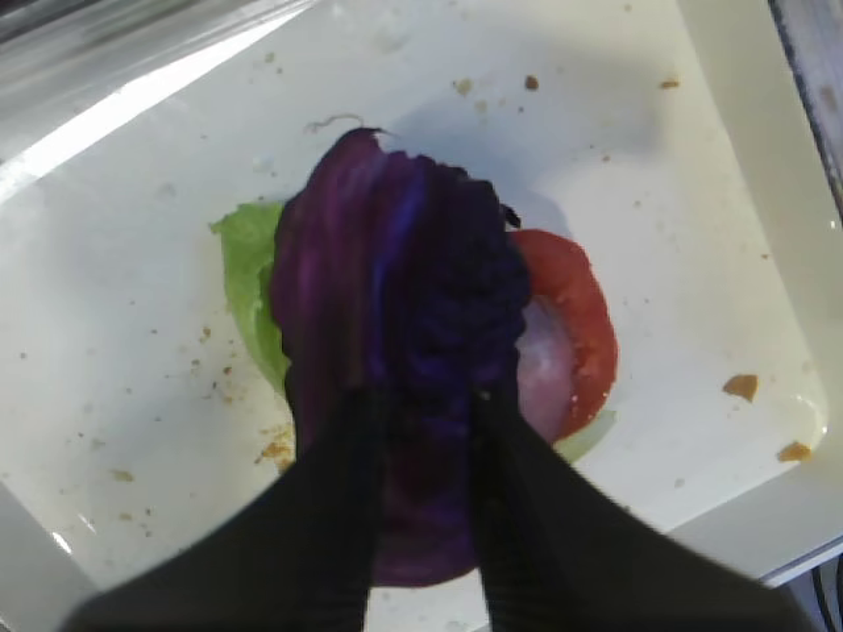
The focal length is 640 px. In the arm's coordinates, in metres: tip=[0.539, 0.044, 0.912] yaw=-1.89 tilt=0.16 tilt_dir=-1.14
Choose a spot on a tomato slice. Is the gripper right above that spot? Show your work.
Tomato slice: pixel (563, 279)
Where the gripper would land: (428, 435)
Offset right in the image ≈ 0.041 m
Offset up in the image ≈ 0.018 m
Image right, in the arm's axes = (cos(yaw), sin(yaw)) = (cos(-1.89), sin(-1.89)) = (-0.314, -0.949)
Image up, in the arm's axes = (-sin(yaw), cos(yaw)) = (0.949, -0.314)
Move = offset right × image right + offset up × image up = 0.041 × (-0.314, -0.949) + 0.018 × (0.949, -0.314) = (0.004, -0.045) m
New position = tip + move = (0.539, 0.044) + (0.004, -0.045) = (0.543, -0.001) m
Length of the move = √(0.004² + (-0.045)²) = 0.045 m
Lined up (within 0.02 m)? 0.045 ≥ 0.02, so no
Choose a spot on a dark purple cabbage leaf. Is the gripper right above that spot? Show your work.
Dark purple cabbage leaf: pixel (399, 283)
Where the gripper would land: (428, 435)
Offset right in the image ≈ -0.004 m
Offset up in the image ≈ 0.027 m
Image right, in the arm's axes = (cos(yaw), sin(yaw)) = (cos(-1.89), sin(-1.89)) = (-0.314, -0.949)
Image up, in the arm's axes = (-sin(yaw), cos(yaw)) = (0.949, -0.314)
Move = offset right × image right + offset up × image up = -0.004 × (-0.314, -0.949) + 0.027 × (0.949, -0.314) = (0.027, -0.005) m
New position = tip + move = (0.539, 0.044) + (0.027, -0.005) = (0.566, 0.039) m
Length of the move = √(0.027² + (-0.005)²) = 0.027 m
Lined up (within 0.02 m)? 0.027 ≥ 0.02, so no
